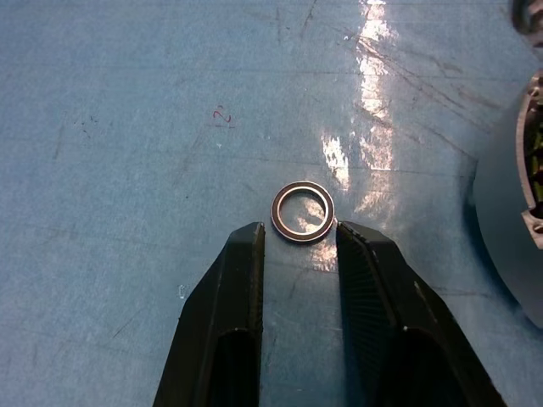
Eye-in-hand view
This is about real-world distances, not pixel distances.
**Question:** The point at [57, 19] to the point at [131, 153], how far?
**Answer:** That's roughly 9.6 centimetres.

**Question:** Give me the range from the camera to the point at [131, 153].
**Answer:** It's roughly 12.7 centimetres from the lens.

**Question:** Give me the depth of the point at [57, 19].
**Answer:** Close to 16.3 centimetres.

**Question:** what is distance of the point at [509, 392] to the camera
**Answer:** Its depth is about 8.7 centimetres.

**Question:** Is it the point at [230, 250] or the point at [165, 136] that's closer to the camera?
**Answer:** That's the point at [230, 250].

